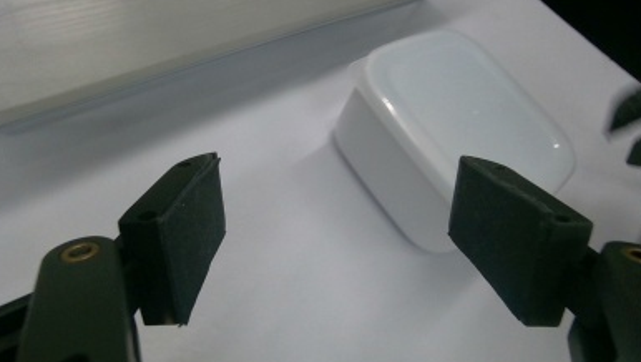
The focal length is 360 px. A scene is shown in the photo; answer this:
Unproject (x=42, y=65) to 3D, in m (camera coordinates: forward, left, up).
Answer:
(0.192, 0.150, 0.062)

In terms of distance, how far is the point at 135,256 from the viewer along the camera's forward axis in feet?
0.240

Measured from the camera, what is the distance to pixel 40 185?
6.92 inches

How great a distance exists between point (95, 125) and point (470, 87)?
221 mm

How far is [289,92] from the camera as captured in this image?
0.861 feet

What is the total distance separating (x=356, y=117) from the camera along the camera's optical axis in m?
0.216

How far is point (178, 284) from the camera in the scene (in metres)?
0.077

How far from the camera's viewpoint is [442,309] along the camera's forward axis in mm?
216

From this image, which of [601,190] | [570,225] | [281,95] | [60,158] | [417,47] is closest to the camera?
[570,225]

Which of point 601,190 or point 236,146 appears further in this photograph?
point 601,190

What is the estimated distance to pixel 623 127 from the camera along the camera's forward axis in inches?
6.73

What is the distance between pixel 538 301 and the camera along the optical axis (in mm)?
78

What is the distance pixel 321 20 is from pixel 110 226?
0.731 feet

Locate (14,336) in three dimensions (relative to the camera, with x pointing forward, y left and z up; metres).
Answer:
(0.062, 0.054, -0.027)

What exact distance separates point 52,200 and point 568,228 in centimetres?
20.9

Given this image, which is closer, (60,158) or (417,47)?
(60,158)

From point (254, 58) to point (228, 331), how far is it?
0.189 metres

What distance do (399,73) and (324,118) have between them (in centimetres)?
7.1

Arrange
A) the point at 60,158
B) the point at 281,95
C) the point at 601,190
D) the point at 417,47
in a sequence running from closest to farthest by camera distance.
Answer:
the point at 60,158 < the point at 417,47 < the point at 281,95 < the point at 601,190

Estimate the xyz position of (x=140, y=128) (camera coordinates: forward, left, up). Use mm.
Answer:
(209, 106, 31)

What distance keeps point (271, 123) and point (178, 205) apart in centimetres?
17.1

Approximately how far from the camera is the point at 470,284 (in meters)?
0.231

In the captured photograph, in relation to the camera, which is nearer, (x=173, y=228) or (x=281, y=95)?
(x=173, y=228)
